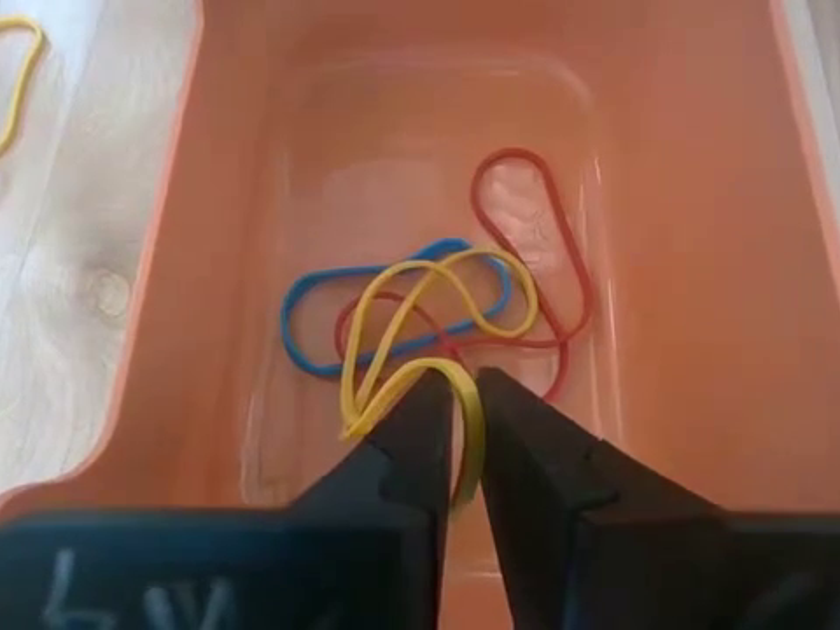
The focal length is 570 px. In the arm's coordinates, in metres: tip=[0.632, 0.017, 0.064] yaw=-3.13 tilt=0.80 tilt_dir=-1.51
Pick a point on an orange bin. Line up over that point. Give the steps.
Orange bin: at (357, 97)
Going straight down, the gripper lands at: (453, 468)
Offset right in the picture ≈ -0.031 m
Offset up in the picture ≈ 0.132 m
Picture right, in the arm's axes = (cos(yaw), sin(yaw)) = (cos(-3.13), sin(-3.13)) = (-1.000, -0.012)
Picture up, in the arm's axes = (-sin(yaw), cos(yaw)) = (0.012, -1.000)
Move = offset right * picture right + offset up * picture up = -0.031 * (-1.000, -0.012) + 0.132 * (0.012, -1.000) = (0.033, -0.132) m
Target = tip + move = (0.632, 0.017) + (0.033, -0.132) = (0.665, -0.115) m
Length of the move = sqrt(0.033^2 + (-0.132)^2) = 0.136 m
Lined up already (within 0.02 m)? 0.136 >= 0.02, so no
